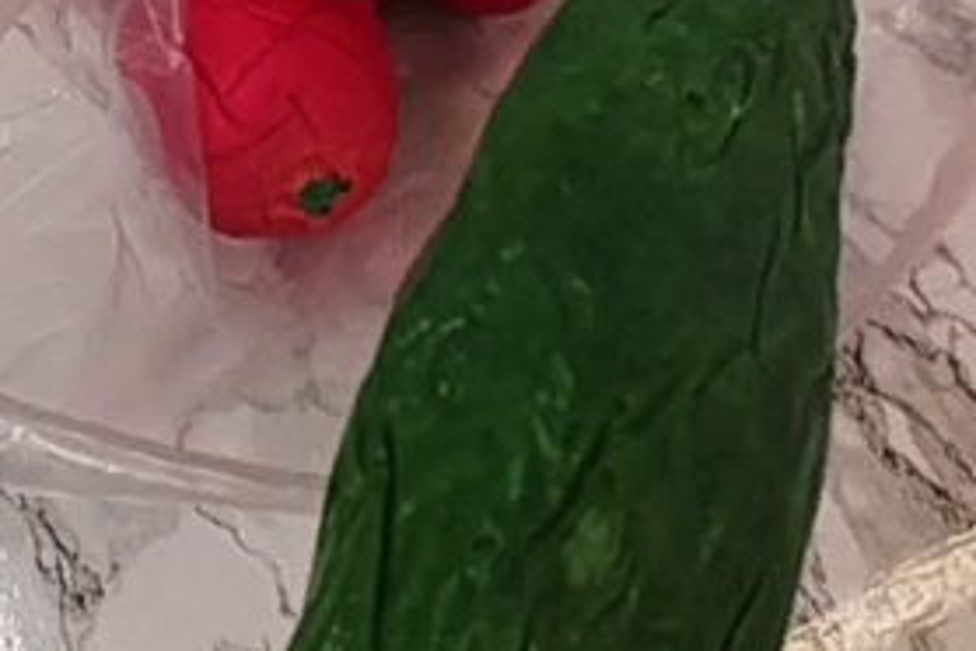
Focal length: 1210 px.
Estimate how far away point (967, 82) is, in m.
0.290
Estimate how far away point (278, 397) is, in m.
0.279
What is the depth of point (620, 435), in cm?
8.4
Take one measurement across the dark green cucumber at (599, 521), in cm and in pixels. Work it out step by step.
True size ≈ 3.6 cm
Opposite edges: (342, 459), (798, 569)
Size in pixels = √((798 − 342)² + (569 − 459)²) = 469 px
